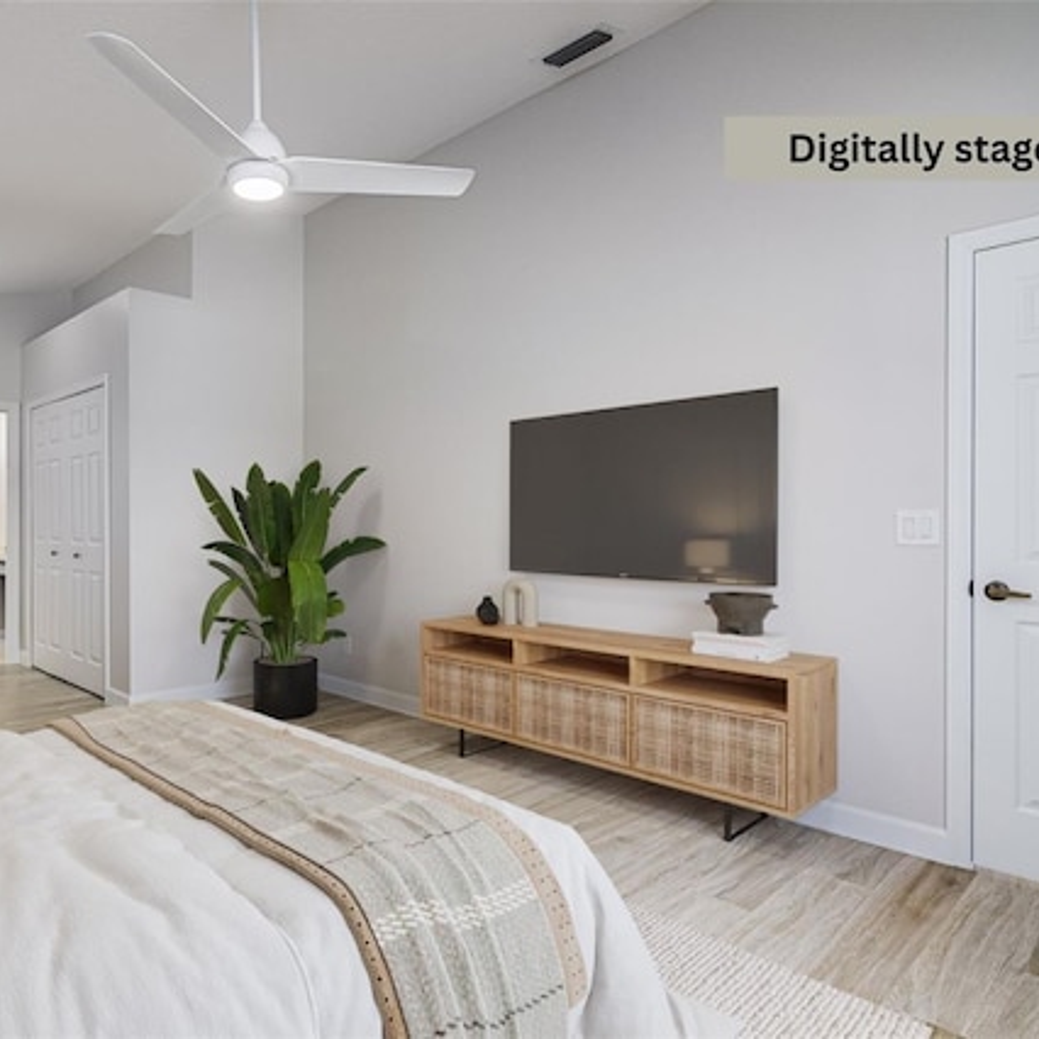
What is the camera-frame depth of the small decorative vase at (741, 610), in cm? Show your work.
Opposite edges: (706, 604), (777, 607)
Real size across the view ≈ 25.8 cm
Size in the image = √((777 − 706)² + (607 − 604)²) = 71 px
Focal length ≈ 780 px
Depth = focal length × real size ÷ size in the image = 780 × 25.8 ÷ 71 = 283.4 cm
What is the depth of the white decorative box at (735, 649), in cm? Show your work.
Opposite edges: (690, 644), (791, 650)
Real size across the view ≈ 35.9 cm
Size in the image = √((791 − 690)² + (650 − 644)²) = 101 px
Depth = focal length × real size ÷ size in the image = 780 × 35.9 ÷ 101 = 277.2 cm
